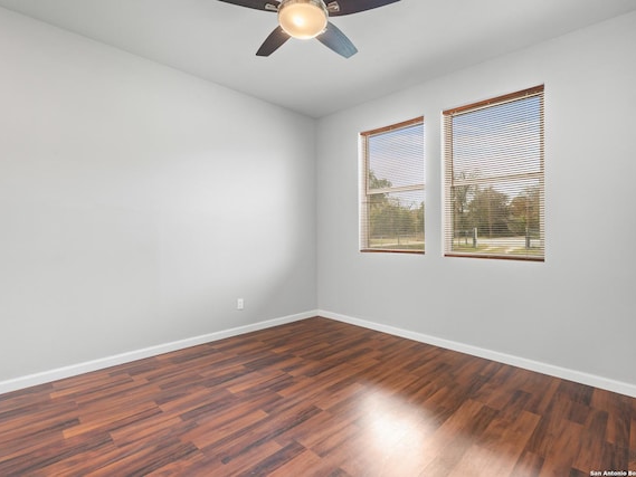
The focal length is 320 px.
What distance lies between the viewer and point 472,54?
114 inches

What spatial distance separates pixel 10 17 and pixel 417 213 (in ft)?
12.7

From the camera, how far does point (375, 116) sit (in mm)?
3982

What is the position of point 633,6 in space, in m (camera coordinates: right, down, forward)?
(2.24, -1.65, 2.23)

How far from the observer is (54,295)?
8.82 feet

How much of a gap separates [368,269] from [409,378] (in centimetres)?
162

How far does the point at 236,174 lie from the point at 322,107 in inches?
58.1

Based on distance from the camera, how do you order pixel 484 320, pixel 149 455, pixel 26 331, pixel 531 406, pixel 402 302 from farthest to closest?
pixel 402 302, pixel 484 320, pixel 26 331, pixel 531 406, pixel 149 455

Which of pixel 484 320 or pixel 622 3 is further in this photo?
pixel 484 320

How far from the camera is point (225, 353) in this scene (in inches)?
129

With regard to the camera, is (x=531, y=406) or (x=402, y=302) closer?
(x=531, y=406)

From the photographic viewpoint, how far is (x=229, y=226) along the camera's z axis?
379 cm

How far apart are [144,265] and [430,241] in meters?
2.90

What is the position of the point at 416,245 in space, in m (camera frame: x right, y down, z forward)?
(1.13, 0.08, 3.66)

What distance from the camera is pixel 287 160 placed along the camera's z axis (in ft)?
14.4

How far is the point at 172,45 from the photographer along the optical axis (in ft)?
9.48

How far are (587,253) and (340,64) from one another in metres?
2.70

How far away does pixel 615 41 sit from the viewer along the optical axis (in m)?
2.35

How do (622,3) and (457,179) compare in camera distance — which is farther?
(457,179)

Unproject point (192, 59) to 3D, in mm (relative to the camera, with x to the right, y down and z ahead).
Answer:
(-1188, -1706, 3136)

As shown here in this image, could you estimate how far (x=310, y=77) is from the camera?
11.2 ft

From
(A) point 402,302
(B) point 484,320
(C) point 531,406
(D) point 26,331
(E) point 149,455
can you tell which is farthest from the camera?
(A) point 402,302

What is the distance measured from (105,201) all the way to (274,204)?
6.06 feet
